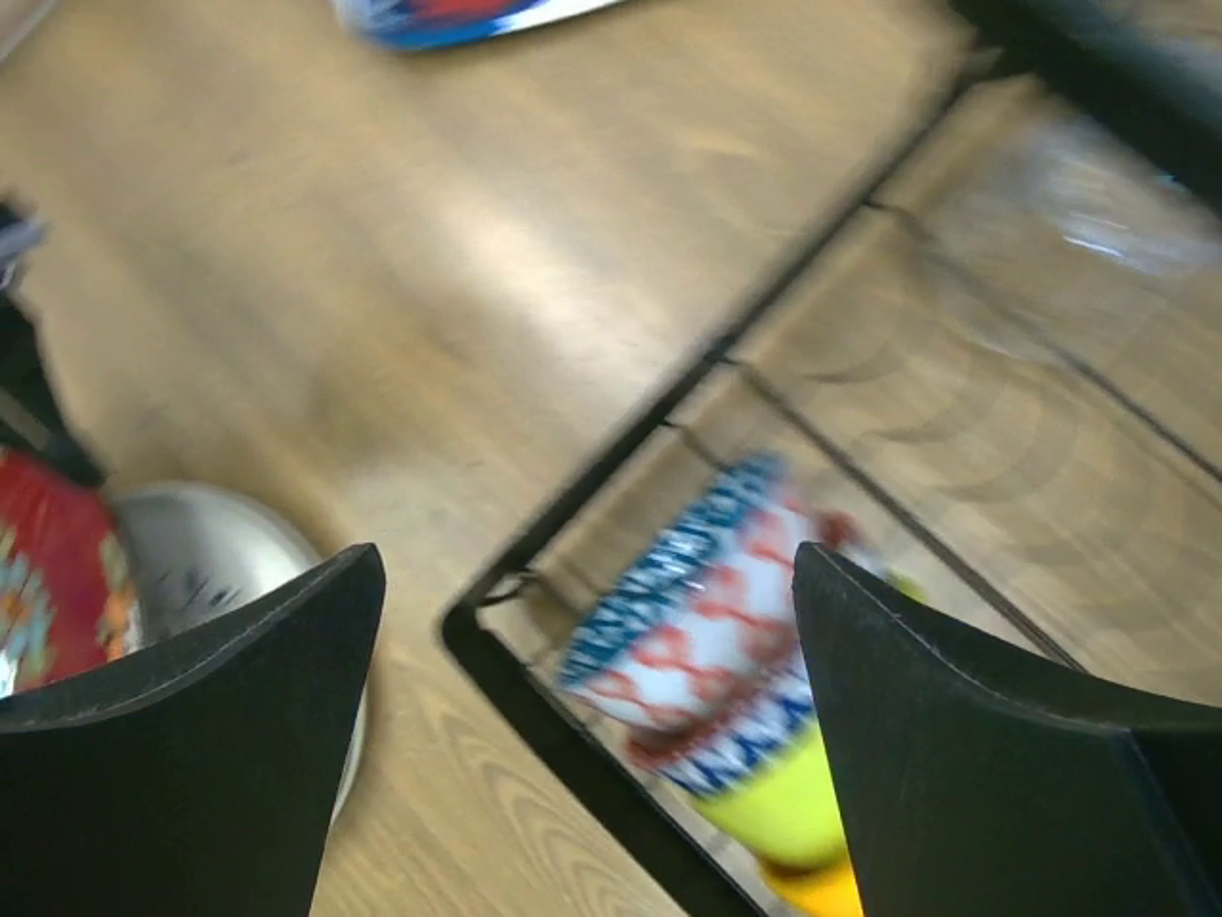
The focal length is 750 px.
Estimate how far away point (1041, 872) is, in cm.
6.5
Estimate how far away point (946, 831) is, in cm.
8.2
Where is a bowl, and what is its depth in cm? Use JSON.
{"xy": [694, 616], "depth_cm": 22.1}
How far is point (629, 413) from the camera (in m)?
0.352
